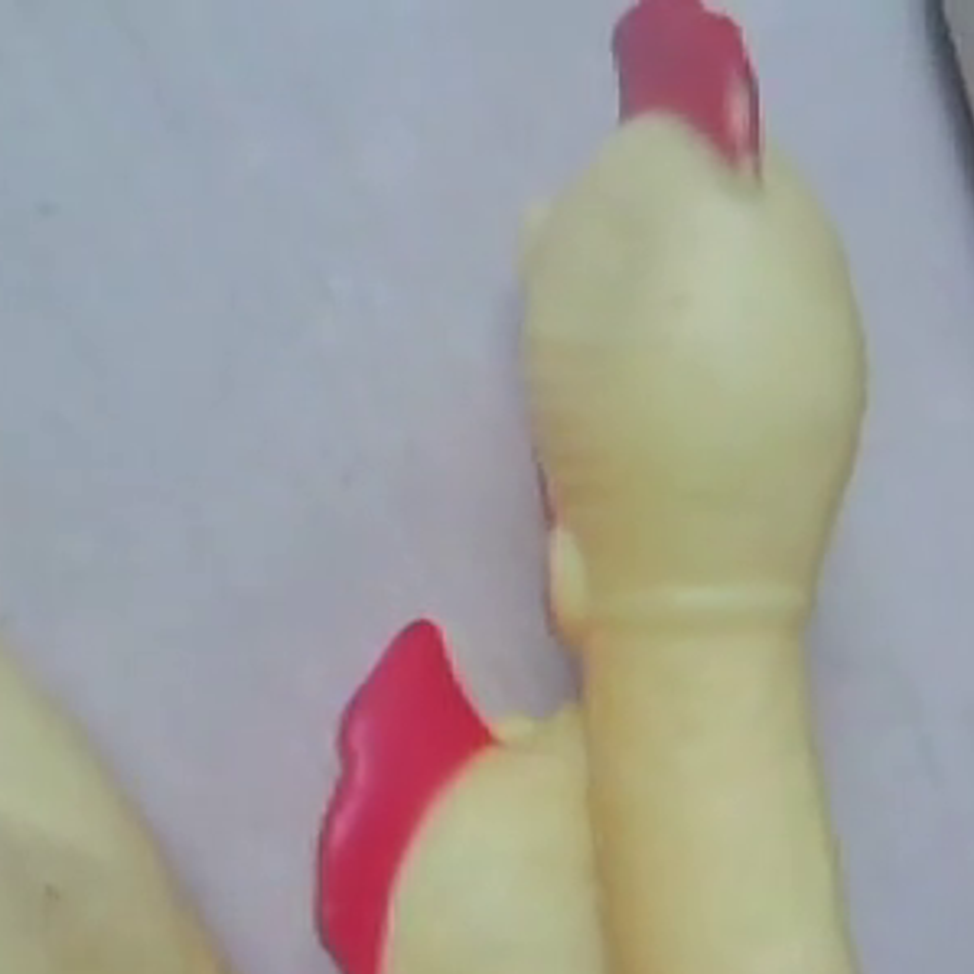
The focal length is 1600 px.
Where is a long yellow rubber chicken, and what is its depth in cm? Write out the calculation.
Position in the image: (581, 903)
Edges: (323, 850), (820, 781)
Apparent size = sqrt((820 - 323)**2 + (850 - 781)**2) = 502 px
Physical size ~ 5.8 cm
Depth = focal length * physical size / apparent size = 1600 * 5.8 / 502 = 18.5 cm
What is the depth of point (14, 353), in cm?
18.6
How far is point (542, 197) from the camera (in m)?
0.211
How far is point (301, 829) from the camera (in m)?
0.204
